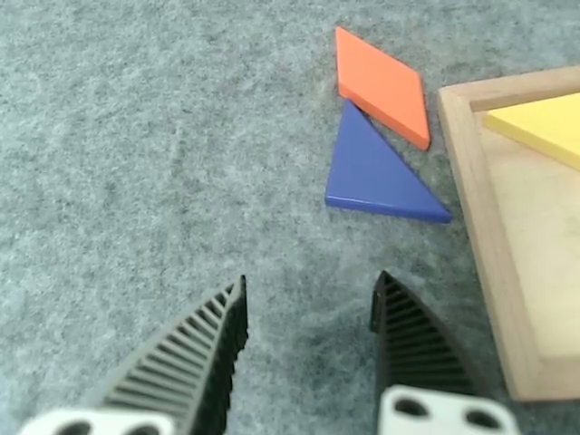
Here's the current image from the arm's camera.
[request] How far apart, point to point, are the dark blue triangle @ x=376, y=176 and the spot at pixel x=471, y=35 in cm?
[reply] 8.8 cm.
[request] how far away is the dark blue triangle @ x=376, y=176 from the camera in this shot
Answer in cm.
[reply] 16.2 cm.
[request] Quick one: depth of the spot at pixel x=333, y=354 in cm?
[reply] 15.3 cm.
[request] Find the depth of the spot at pixel x=96, y=320. Answer in cm.
[reply] 17.3 cm.
[request] Depth check: is the spot at pixel x=79, y=17 in front of the spot at pixel x=471, y=35 from the camera's point of view? (yes/no)
[reply] No.
[request] nearer the camera? the spot at pixel x=482, y=285 or the spot at pixel x=288, y=204
[reply] The spot at pixel x=482, y=285.
